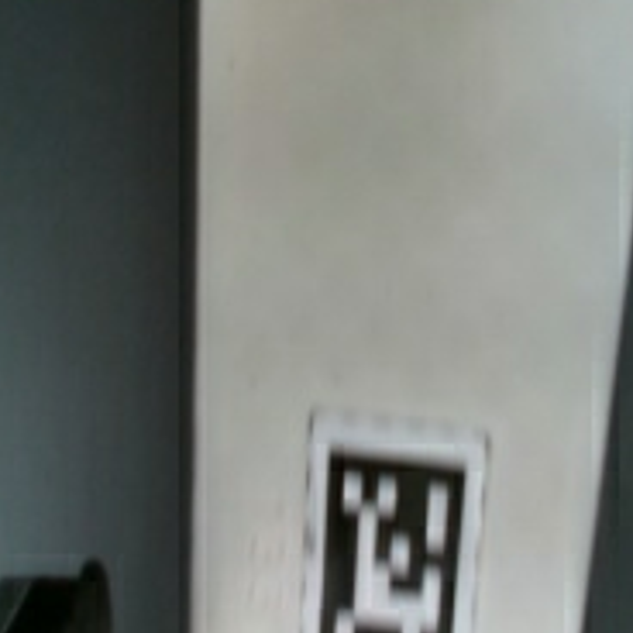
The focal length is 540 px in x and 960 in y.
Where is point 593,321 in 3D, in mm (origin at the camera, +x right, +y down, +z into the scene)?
(40, 0, 76)

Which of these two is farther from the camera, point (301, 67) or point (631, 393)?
point (631, 393)

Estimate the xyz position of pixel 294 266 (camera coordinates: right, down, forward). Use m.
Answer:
(-0.003, -0.004, 0.078)

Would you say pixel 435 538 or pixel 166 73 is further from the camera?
pixel 166 73

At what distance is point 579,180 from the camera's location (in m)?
0.074

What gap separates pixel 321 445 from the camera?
3.18 inches

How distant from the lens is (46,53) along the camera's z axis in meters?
0.103

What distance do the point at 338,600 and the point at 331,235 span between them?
32mm

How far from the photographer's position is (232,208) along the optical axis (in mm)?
77

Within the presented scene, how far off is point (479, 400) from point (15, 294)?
0.289 feet

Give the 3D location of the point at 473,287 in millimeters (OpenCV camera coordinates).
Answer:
(22, -2, 77)

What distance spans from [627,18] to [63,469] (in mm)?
110

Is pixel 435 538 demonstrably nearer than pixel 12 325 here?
Yes

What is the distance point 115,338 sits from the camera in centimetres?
11.0

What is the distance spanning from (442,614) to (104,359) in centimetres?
7.0

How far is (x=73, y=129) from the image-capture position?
0.343 feet

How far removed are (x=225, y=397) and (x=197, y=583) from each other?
18mm

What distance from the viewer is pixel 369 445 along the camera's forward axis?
8.1 centimetres

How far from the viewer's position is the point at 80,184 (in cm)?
10.6

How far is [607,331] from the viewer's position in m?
0.077

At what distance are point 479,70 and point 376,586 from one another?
0.046 metres
